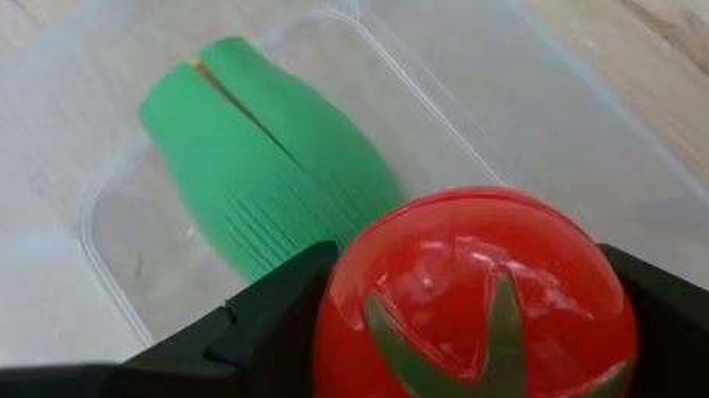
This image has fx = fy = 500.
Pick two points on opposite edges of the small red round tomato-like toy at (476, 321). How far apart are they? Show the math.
True size ≈ 4.8 cm
Opposite edges: (318, 321), (634, 321)
Size in the image = 634 − 318 = 316 px
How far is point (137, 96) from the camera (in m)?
0.174
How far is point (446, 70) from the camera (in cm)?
16.5
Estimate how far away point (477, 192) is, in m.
0.082
